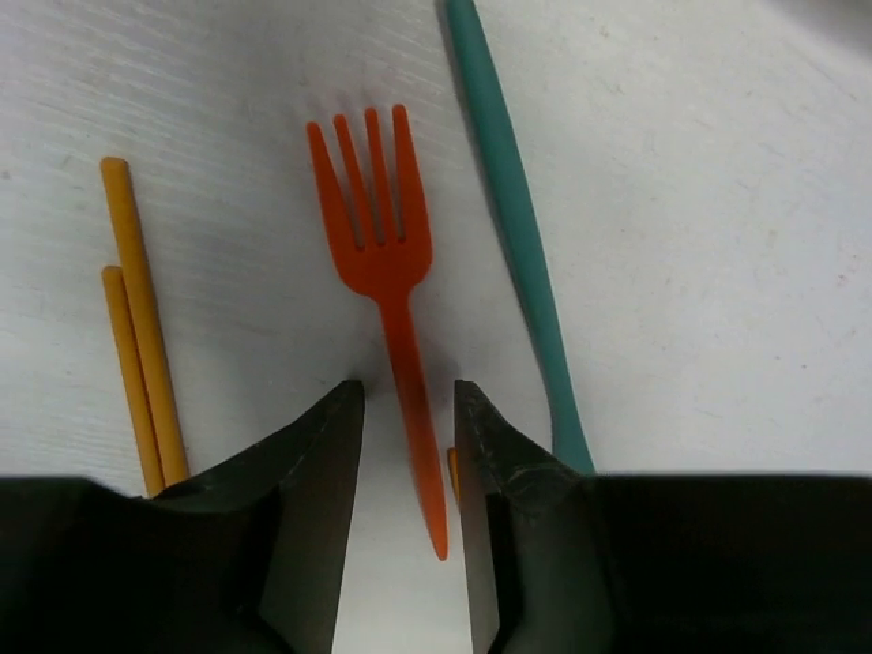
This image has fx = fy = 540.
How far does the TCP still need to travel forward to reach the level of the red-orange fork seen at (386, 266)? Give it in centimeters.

About 0.9 cm

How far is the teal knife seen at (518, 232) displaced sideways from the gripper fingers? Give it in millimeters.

Right: 27 mm

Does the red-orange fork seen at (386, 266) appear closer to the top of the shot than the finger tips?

Yes

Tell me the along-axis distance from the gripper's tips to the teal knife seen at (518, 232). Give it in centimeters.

About 1.5 cm

